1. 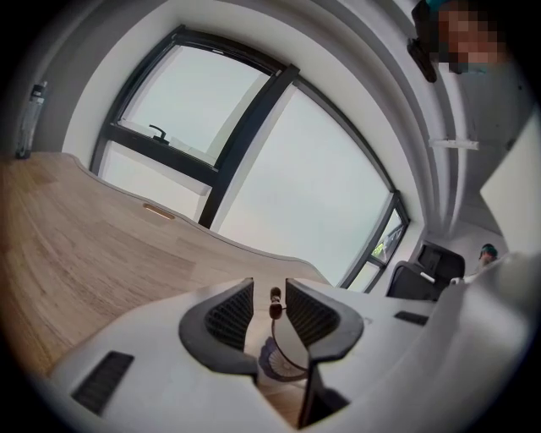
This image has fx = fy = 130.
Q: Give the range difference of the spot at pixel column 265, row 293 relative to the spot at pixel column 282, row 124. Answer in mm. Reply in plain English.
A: Looks like -471 millimeters.
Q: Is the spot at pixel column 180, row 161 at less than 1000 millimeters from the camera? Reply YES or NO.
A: YES
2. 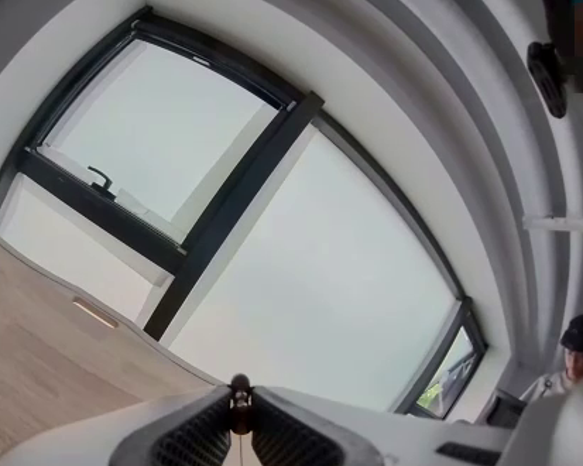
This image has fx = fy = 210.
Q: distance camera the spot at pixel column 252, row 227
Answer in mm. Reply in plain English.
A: 881 millimeters from the camera.
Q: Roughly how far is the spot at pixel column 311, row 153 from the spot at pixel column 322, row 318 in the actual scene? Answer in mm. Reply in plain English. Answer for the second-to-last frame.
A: Estimated: 984 millimeters.
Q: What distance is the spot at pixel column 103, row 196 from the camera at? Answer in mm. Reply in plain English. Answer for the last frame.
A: It's 621 millimeters away.
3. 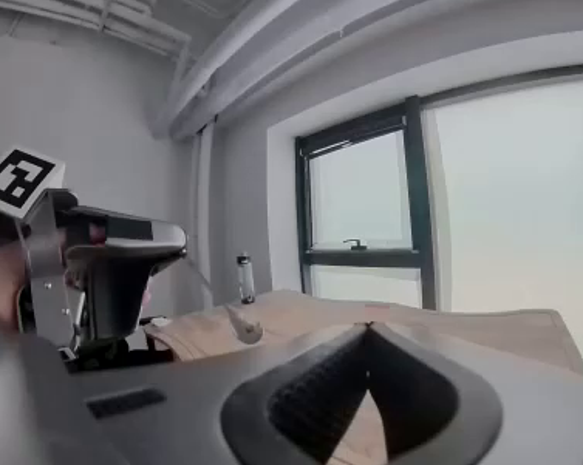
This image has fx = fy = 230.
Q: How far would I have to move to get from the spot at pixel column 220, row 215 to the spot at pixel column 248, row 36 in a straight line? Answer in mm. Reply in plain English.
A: Close to 1465 millimeters.
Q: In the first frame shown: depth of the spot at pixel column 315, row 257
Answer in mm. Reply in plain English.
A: The spot at pixel column 315, row 257 sits about 1137 millimeters away.
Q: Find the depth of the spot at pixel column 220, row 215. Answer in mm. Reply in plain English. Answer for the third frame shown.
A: It's about 2140 millimeters away.
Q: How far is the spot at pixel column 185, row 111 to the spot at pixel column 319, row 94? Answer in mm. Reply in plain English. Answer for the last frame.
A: They're about 1344 millimeters apart.
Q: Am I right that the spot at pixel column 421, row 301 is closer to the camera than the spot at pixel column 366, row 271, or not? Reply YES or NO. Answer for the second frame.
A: NO
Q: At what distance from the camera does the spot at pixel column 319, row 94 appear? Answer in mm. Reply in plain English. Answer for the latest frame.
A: The depth is 1231 millimeters.
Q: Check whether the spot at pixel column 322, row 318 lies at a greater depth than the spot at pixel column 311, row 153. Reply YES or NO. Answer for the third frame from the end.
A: NO
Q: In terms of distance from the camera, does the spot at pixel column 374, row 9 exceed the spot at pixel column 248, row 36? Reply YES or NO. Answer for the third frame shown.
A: NO
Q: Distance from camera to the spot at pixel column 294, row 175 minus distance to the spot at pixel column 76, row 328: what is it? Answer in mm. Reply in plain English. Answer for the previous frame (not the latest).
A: The spot at pixel column 294, row 175 sits 748 millimeters further back.
